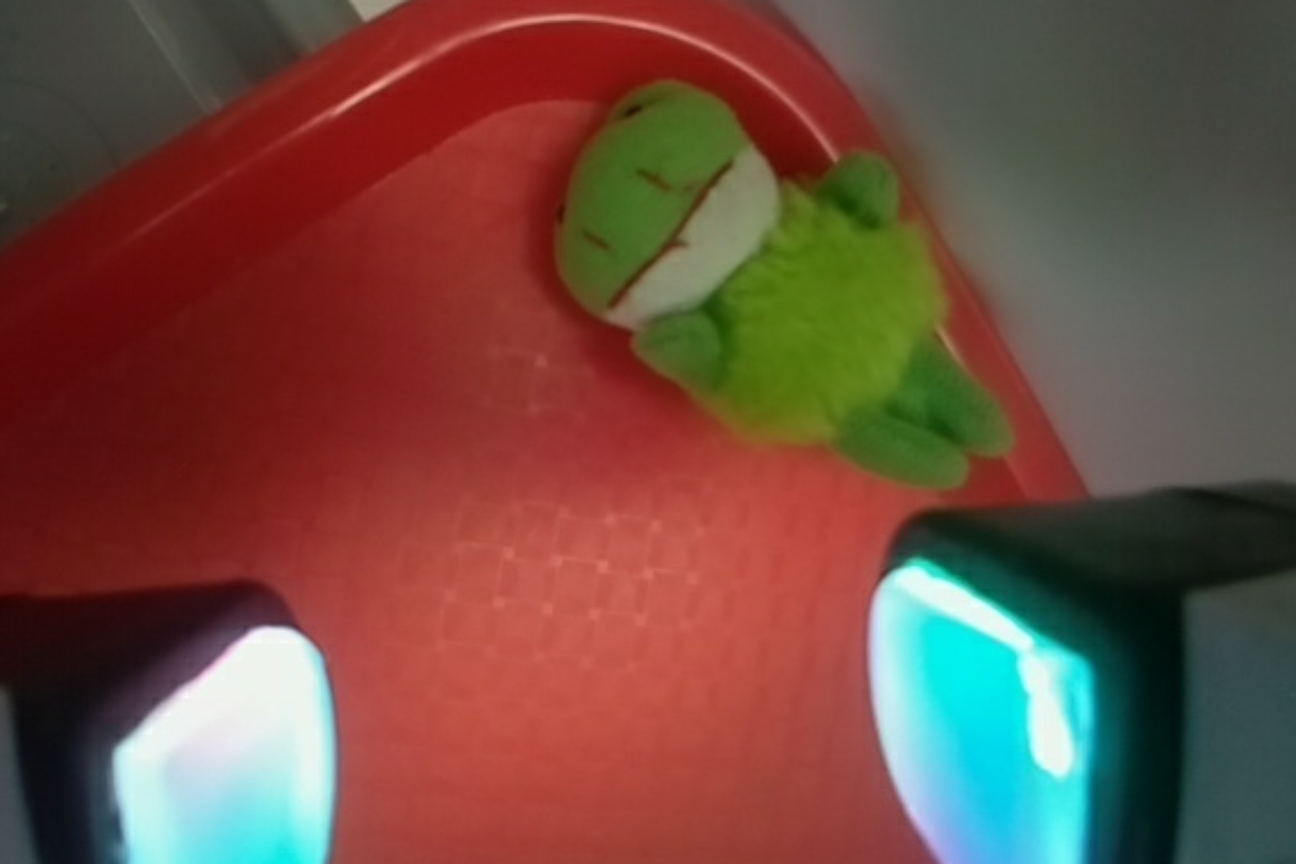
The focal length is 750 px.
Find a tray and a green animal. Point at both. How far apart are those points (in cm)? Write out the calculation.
Tray: pixel (292, 362), depth ~ 11.8 cm
Green animal: pixel (787, 301), depth ~ 10.4 cm
Difference in the image plane ~ 7.5 cm
Depth difference = 11.8 - 10.4 = 1.4 cm
Total distance = sqrt(difference in the image plane**2 + depth difference**2) = sqrt(7.5**2 + 1.4**2) = 7.6 cm
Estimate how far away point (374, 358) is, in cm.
12.0
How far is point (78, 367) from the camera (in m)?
0.110
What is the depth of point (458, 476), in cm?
12.2
